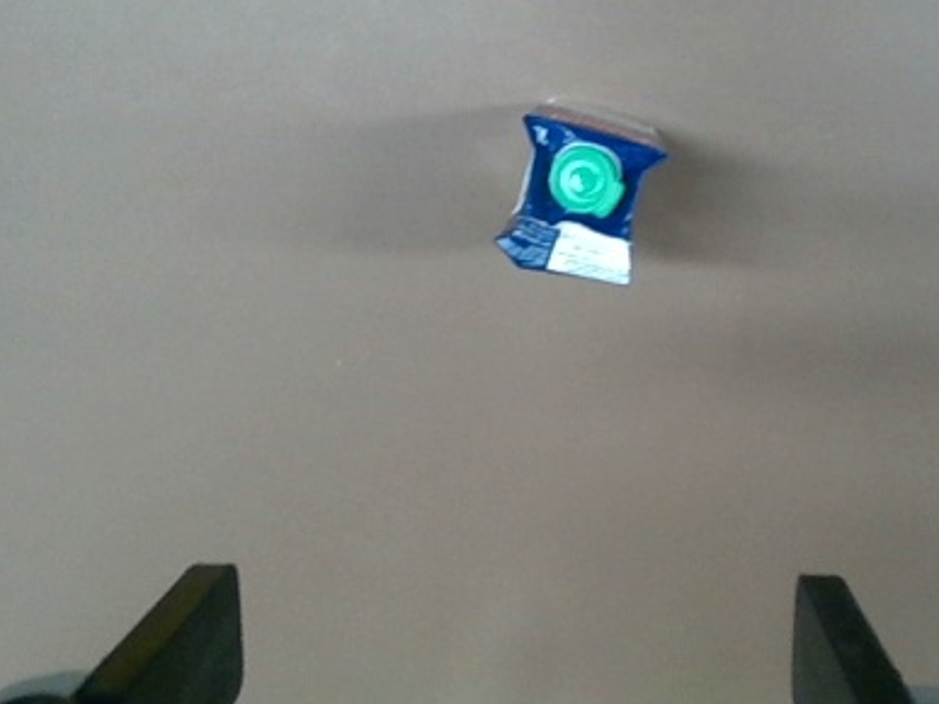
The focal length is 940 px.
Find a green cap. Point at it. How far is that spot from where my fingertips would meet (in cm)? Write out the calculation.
Where the fingertips would meet: at (518, 625), depth ≈ 16.4 cm
Green cap: at (588, 173), depth ≈ 44.0 cm
Ahead = object depth − fingertip depth = 44.0 − 16.4 = 27.6 cm
Right of the fingertips ≈ 1.5 cm
Down from the fingertips ≈ -10.7 cm
Total distance = √(ahead² + right² + down²) = √(27.6² + 1.5² + (-10.7)²) = 29.6 cm
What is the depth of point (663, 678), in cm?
72.3
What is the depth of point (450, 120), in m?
0.636
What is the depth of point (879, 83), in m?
0.623
